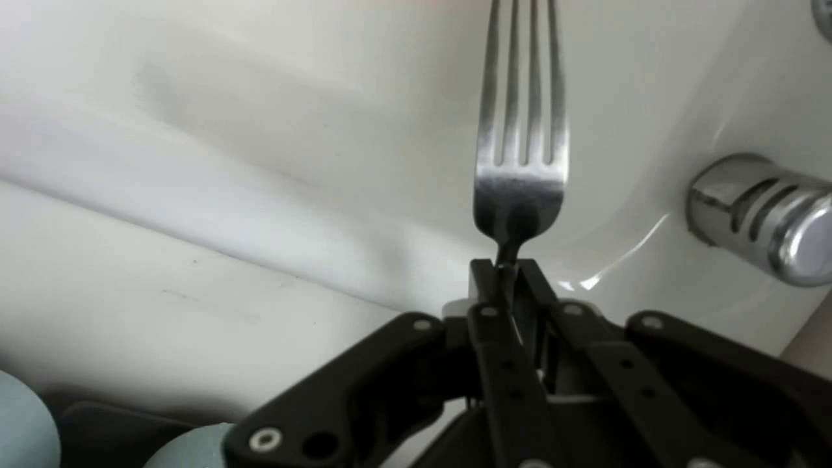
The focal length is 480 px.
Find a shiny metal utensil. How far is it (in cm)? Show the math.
Location: (521, 182)
Edge pixels: (478, 129), (568, 134)
Apparent size = sqrt((568 - 478)^2 + (134 - 129)^2) = 90 px
Real size ≈ 2.5 cm
Depth = focal length * real size / apparent size = 480 * 2.5 / 90 = 13.3 cm
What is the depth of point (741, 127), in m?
0.218
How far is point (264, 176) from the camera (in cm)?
20.9
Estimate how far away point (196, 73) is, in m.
0.198
